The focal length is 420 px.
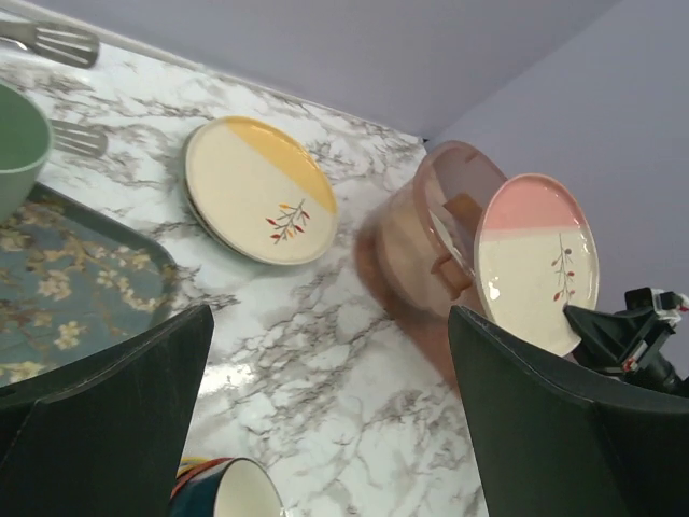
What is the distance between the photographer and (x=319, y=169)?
0.595m

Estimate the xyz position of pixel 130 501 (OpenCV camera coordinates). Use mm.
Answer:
(-50, 54, 95)

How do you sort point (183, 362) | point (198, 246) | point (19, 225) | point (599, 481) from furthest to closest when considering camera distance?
point (198, 246) > point (19, 225) > point (183, 362) > point (599, 481)

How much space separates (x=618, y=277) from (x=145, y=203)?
0.755 m

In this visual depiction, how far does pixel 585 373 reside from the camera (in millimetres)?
87

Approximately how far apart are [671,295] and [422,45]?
0.516 m

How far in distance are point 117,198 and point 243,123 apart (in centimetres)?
19.1

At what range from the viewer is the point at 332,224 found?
0.569m

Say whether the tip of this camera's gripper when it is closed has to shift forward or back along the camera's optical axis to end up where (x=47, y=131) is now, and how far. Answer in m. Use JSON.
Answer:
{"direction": "forward", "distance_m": 0.145}

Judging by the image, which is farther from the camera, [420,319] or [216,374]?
[420,319]

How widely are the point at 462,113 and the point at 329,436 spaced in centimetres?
73.5

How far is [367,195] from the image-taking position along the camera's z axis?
0.721 m

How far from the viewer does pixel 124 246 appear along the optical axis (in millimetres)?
404

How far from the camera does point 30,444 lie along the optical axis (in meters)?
0.066

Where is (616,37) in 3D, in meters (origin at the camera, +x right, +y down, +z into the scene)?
(0.465, -0.392, 0.722)

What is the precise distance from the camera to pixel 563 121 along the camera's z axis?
789 mm

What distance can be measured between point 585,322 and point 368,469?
1.008 ft

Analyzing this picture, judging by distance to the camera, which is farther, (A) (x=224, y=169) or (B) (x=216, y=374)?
(A) (x=224, y=169)

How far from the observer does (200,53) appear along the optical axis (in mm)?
567

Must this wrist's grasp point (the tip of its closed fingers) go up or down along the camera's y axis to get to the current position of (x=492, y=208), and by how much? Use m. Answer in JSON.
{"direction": "up", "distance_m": 0.076}

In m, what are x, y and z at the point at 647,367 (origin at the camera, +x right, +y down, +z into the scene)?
(0.347, 0.120, 0.481)

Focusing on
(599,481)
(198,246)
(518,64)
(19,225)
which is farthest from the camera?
(518,64)

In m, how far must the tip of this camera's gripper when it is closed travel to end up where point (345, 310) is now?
0.431

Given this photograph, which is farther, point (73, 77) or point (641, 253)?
point (641, 253)

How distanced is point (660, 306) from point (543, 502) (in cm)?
58.4

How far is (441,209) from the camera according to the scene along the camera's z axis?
0.783 metres

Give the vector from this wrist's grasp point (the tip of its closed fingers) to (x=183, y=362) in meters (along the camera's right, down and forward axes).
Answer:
(-0.042, 0.011, -0.025)
